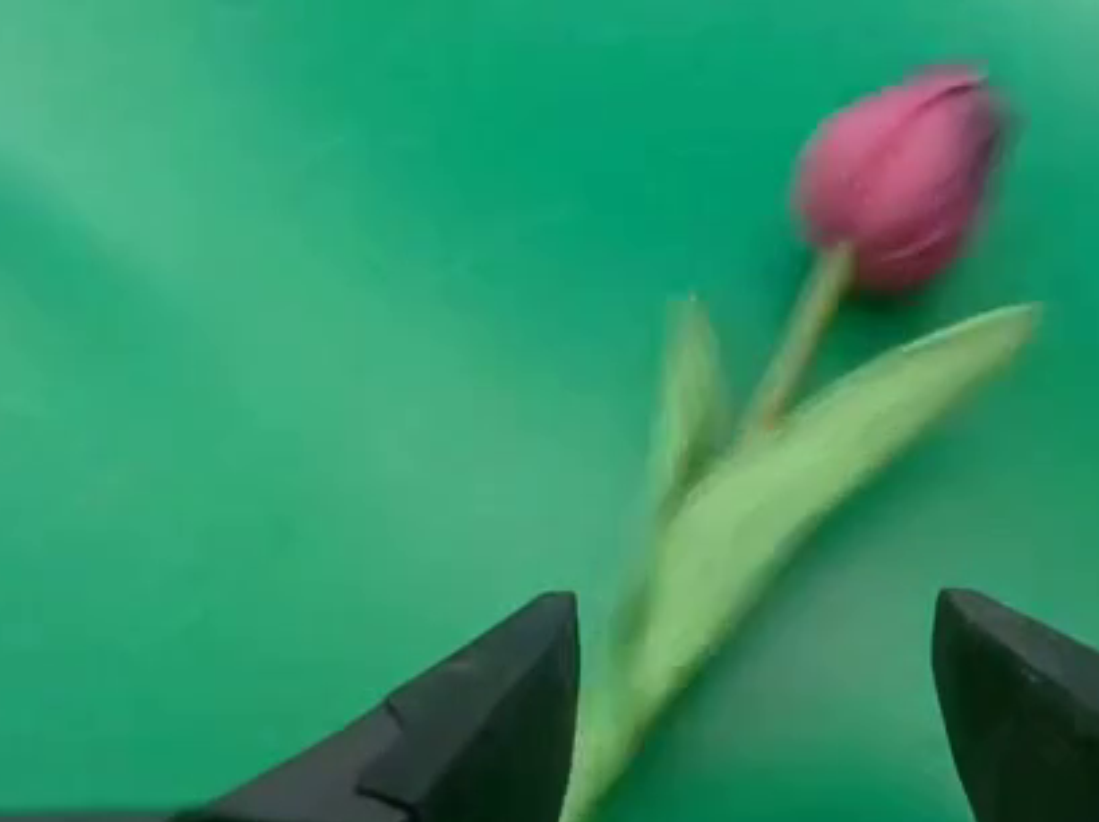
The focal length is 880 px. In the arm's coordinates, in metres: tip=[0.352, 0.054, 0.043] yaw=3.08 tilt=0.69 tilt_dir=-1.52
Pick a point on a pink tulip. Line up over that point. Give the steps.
Pink tulip: at (898, 175)
Going straight down, the gripper lands at: (768, 680)
Offset right in the picture: about 0.027 m
Offset up in the picture: about 0.092 m
Picture right, in the arm's axes = (cos(yaw), sin(yaw)) = (cos(3.08), sin(3.08)) = (-0.998, 0.062)
Picture up, in the arm's axes = (-sin(yaw), cos(yaw)) = (-0.062, -0.998)
Move = offset right * picture right + offset up * picture up = 0.027 * (-0.998, 0.062) + 0.092 * (-0.062, -0.998) = (-0.033, -0.090) m
New position = tip + move = (0.352, 0.054) + (-0.033, -0.090) = (0.319, -0.036) m
Length of the move = sqrt((-0.033)^2 + (-0.090)^2) = 0.096 m
Lined up already (within 0.02 m)? 0.096 >= 0.02, so no
